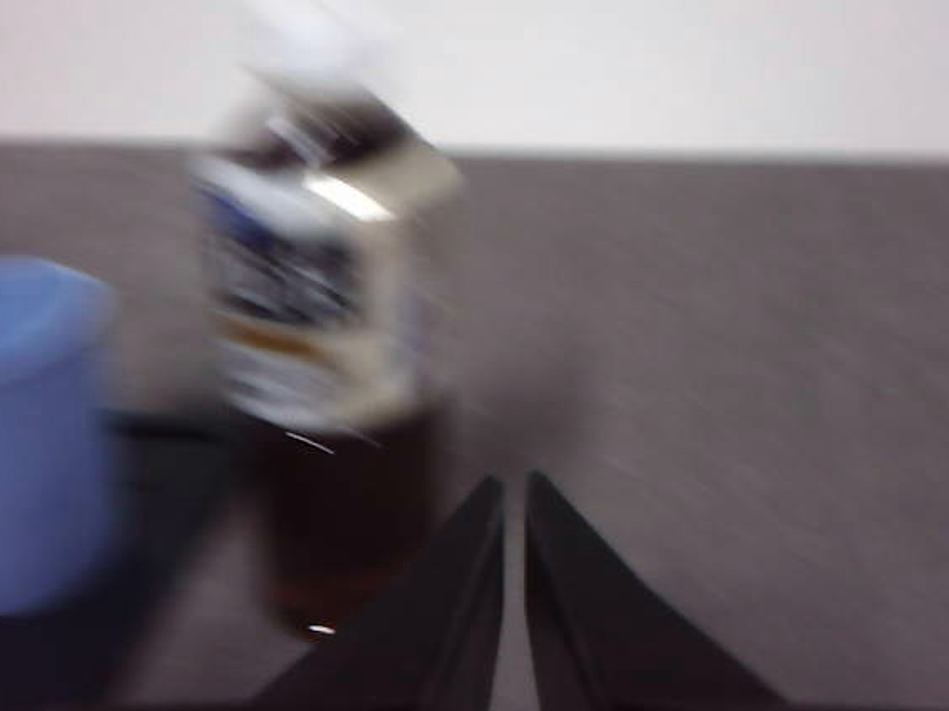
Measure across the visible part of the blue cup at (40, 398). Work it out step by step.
Physical size ≈ 12.0 cm
Edge pixels: (40, 261), (40, 608)
Size in the image = 608 − 261 = 347 px
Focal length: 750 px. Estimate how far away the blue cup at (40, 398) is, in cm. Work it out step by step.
Depth = focal length × physical size / size in the image = 750 × 12.0 / 347 = 25.9 cm
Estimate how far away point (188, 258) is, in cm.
50.4
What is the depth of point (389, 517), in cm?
23.3
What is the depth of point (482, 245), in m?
0.529
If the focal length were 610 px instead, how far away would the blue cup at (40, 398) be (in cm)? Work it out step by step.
Depth = focal length × physical size / size in the image = 610 × 12.0 / 347 = 21.1 cm
